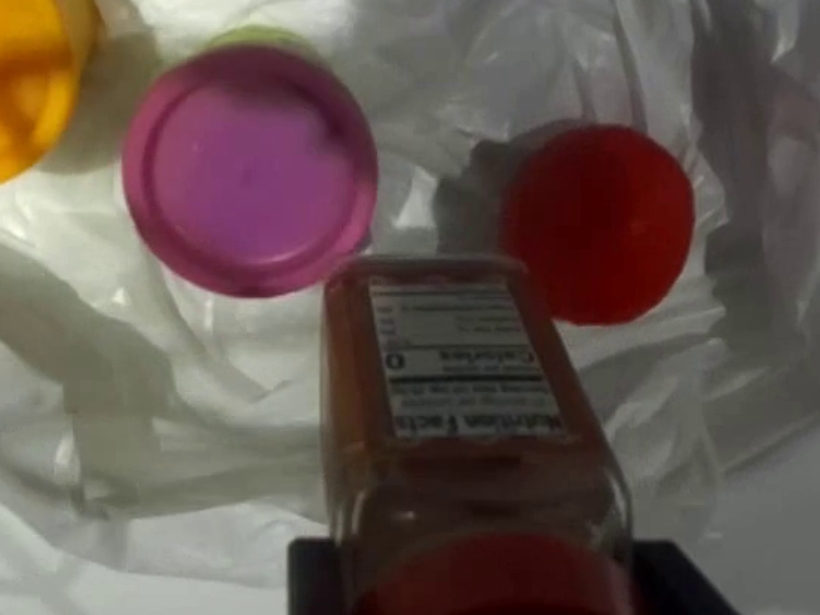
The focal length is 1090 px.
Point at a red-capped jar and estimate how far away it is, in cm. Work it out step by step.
Pixel: (477, 486)
Opposite edges: (342, 551), (629, 515)
Span in the image = sqrt((629 - 342)**2 + (551 - 515)**2) = 289 px
True span ~ 4.1 cm
Depth = focal length * true span / span in the image = 1090 * 4.1 / 289 = 15.5 cm
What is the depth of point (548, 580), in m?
0.137
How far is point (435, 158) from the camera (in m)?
0.261
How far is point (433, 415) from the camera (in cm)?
16.7
